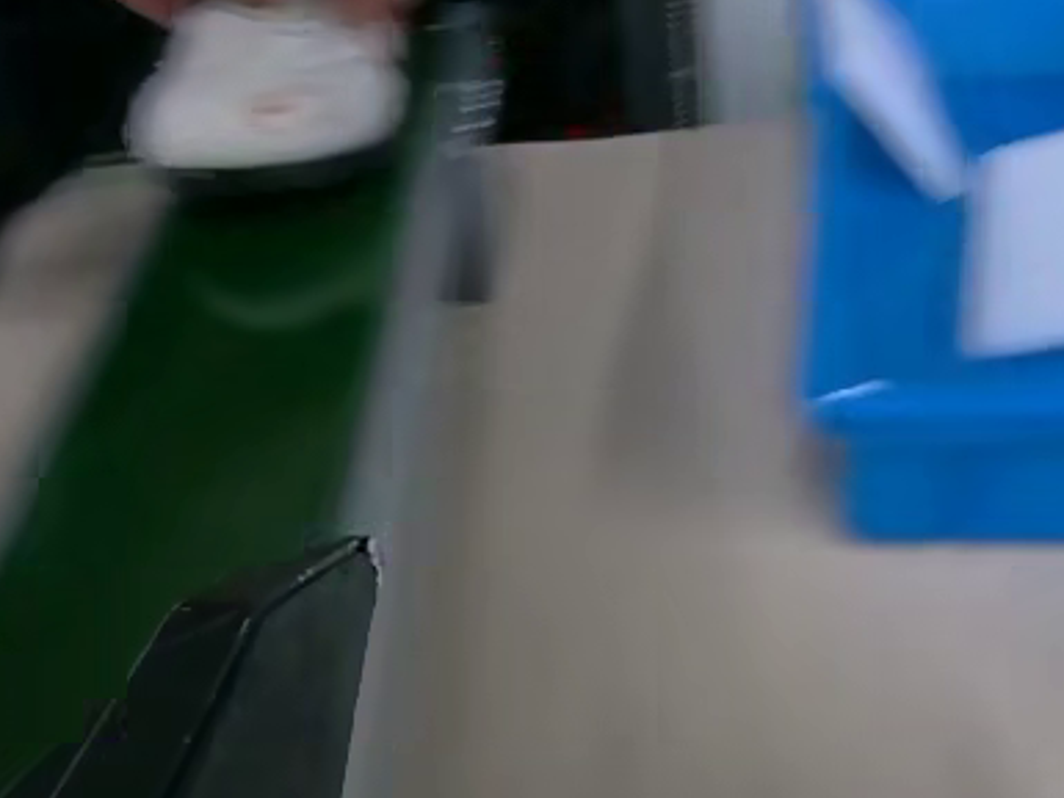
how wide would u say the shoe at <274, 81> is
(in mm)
75mm
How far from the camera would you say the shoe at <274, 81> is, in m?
0.314m
